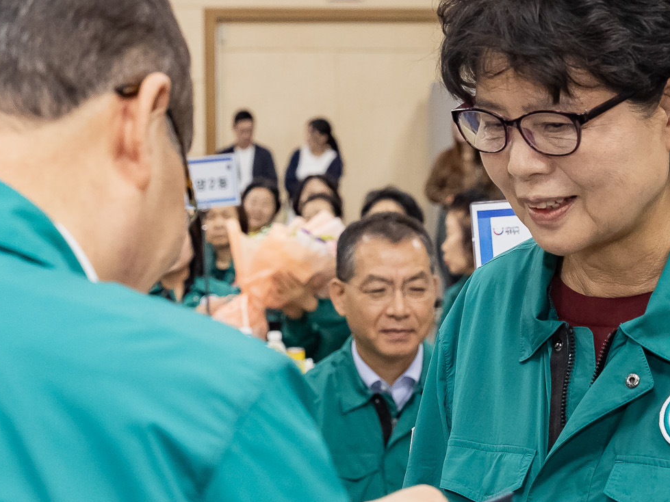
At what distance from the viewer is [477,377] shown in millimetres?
1569

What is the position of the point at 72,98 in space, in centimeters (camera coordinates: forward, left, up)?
(86, 17, 10)

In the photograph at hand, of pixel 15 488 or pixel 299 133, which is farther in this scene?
pixel 299 133

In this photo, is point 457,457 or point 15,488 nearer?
point 15,488

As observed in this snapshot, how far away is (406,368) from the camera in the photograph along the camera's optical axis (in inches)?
122

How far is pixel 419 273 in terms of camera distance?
10.2ft

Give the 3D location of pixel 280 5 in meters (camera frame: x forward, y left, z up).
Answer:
(10.00, 0.42, 1.85)

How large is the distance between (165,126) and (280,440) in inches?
10.8

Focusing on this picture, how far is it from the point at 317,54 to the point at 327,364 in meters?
7.25

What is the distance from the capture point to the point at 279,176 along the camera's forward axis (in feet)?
33.3

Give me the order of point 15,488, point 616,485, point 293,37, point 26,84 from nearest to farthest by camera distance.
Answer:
point 15,488 → point 26,84 → point 616,485 → point 293,37

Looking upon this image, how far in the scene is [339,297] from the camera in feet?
10.5

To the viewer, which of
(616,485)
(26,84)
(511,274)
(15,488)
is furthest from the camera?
(511,274)

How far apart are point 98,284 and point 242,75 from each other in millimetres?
9385

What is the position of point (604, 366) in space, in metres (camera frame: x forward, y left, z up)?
(1.43, -0.29, -0.13)

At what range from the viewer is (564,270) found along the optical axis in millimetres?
1578

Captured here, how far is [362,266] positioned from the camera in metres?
3.12

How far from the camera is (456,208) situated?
17.1ft

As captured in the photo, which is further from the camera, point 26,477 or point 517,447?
point 517,447

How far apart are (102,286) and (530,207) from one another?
2.52 feet

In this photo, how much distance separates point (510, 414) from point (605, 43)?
0.43m

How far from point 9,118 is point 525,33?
699mm

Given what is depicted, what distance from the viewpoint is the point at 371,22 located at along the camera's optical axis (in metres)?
10.2
